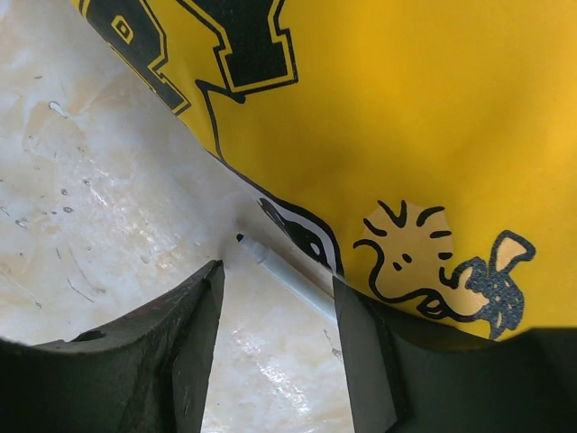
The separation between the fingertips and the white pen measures 1.9 cm.
